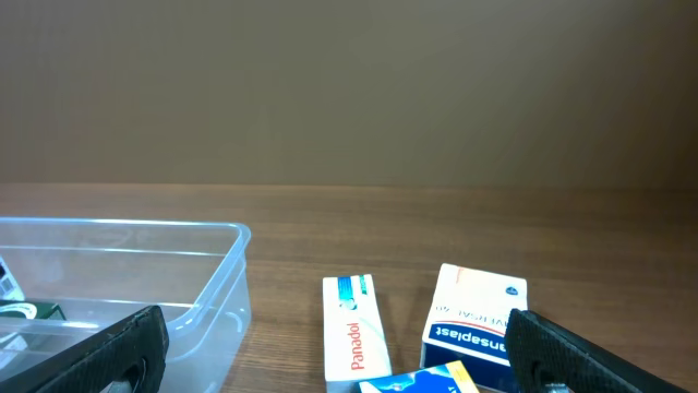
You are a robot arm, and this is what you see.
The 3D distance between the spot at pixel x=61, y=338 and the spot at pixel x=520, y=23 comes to 613 millimetres.
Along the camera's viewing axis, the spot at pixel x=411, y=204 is 570 millimetres out.
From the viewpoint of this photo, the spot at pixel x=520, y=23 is 502 millimetres away.
